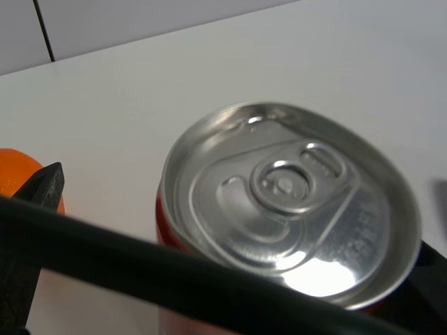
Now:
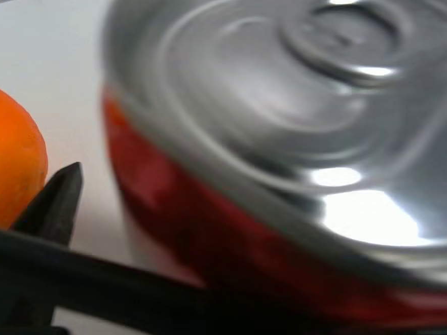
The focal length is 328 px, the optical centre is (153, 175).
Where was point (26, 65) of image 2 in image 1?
[45, 126]
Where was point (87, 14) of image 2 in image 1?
[97, 81]
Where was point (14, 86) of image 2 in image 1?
[35, 145]
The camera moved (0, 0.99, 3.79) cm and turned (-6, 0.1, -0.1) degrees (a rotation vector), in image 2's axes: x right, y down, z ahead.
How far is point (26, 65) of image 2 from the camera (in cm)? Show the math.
Match in image 1: (45, 126)
Lens distortion: small
With the camera's turn undone = (45, 126) rotated by (6, -0.1, 0.1) degrees = (42, 90)
Shift in y = 90 - 65 = 25 px
Pixels from centre = 90 - 175 = -85 px
Depth = (focal length · move down - pixels from centre · move ahead) / shift = (328 · 0.99 - (-85) · 3.79) / 25 = (324.72 - (-322.15)) / 25 = 646.87 / 25 = 25.9 cm
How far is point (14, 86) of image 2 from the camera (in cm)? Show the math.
Match in image 1: (35, 145)
Lens distortion: small
With the camera's turn undone = (35, 145) rotated by (6, -0.1, 0.1) degrees = (33, 110)
Shift in y = 110 - 86 = 24 px
Pixels from centre = 110 - 175 = -65 px
Depth = (focal length · move down - pixels from centre · move ahead) / shift = (328 · 0.99 - (-65) · 3.79) / 24 = (324.72 - (-246.35)) / 24 = 571.07 / 24 = 23.8 cm
